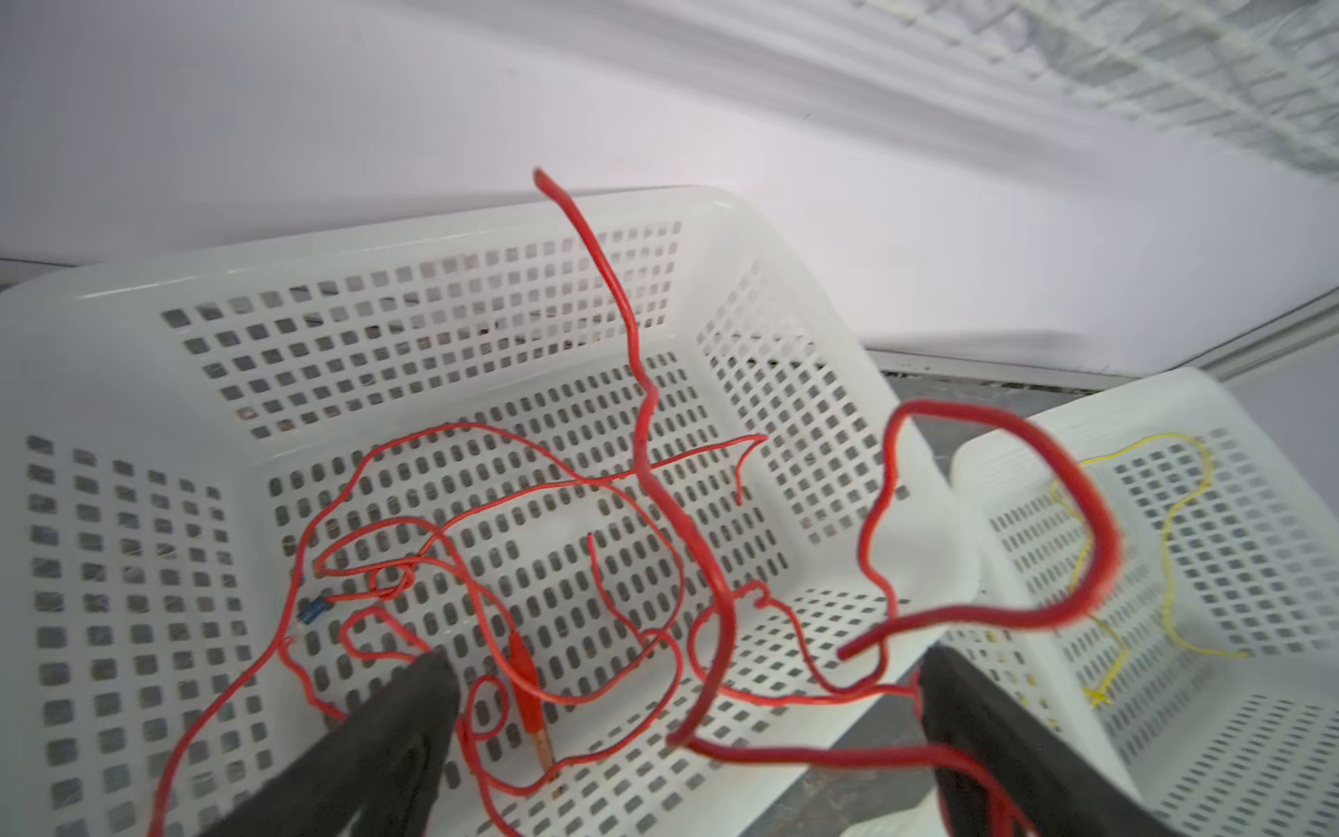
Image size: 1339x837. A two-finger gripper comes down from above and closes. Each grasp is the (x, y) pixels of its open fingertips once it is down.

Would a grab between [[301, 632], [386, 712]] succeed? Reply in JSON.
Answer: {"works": false, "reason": "misses"}

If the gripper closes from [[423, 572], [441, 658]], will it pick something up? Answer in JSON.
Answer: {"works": false, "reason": "misses"}

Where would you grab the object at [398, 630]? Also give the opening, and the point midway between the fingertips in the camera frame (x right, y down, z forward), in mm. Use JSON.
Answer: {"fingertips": [[339, 591], [412, 681]], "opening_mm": 55, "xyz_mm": [-146, 101, 225]}

